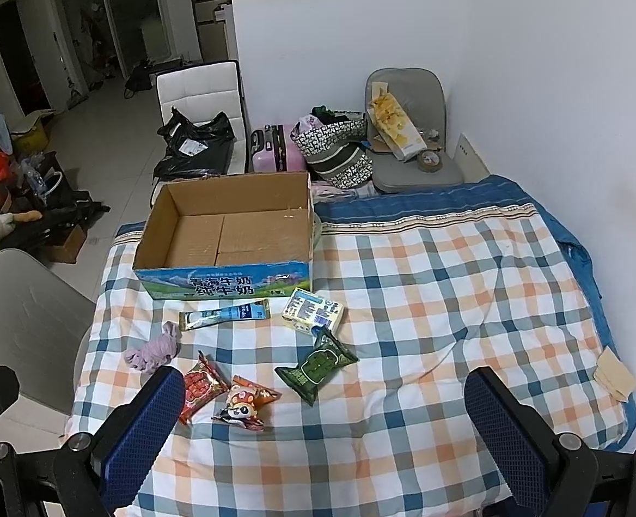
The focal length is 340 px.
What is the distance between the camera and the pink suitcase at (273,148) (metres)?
roughly 1.402 m
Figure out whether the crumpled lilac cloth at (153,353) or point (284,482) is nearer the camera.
point (284,482)
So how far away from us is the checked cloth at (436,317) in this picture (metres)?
roughly 0.612 m
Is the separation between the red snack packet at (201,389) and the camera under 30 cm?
no
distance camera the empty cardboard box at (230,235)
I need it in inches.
roughly 29.5 in
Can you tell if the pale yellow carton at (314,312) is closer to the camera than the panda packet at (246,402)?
no
